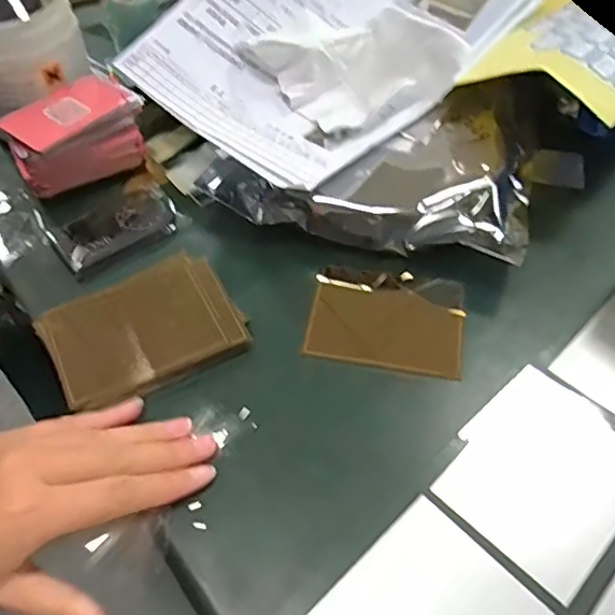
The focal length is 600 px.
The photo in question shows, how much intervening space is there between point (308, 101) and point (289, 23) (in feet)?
0.25

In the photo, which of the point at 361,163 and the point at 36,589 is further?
the point at 361,163

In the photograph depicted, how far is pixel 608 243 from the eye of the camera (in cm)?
43.7

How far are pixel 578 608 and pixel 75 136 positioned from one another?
1.385ft

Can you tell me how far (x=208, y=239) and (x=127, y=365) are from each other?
0.12 m

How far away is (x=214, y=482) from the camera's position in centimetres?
31.8

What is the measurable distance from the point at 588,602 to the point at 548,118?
380mm

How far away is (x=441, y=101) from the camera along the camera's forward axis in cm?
44.9

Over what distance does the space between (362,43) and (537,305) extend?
22.9 centimetres

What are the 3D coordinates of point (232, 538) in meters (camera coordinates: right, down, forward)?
(-0.038, 0.117, 0.303)

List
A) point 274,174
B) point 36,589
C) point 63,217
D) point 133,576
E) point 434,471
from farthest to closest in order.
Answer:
point 133,576 > point 63,217 > point 274,174 > point 434,471 > point 36,589

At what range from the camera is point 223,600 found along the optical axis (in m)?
0.28

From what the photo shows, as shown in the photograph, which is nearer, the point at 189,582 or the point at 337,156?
the point at 189,582

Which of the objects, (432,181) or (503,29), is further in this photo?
(503,29)

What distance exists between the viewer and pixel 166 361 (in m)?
0.35

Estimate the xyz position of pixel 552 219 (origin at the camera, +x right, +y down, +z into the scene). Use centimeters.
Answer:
(18.2, -6.5, 44.5)

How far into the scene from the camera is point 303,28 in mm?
460

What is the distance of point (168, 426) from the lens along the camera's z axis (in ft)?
1.08

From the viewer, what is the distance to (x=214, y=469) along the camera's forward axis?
1.047 feet

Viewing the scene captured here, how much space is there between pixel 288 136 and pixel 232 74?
8.1cm

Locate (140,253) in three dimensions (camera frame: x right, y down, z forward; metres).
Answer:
(-0.117, -0.038, 0.418)

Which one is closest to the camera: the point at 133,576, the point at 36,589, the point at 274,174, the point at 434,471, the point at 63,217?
the point at 36,589

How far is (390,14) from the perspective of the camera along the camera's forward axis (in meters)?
0.42
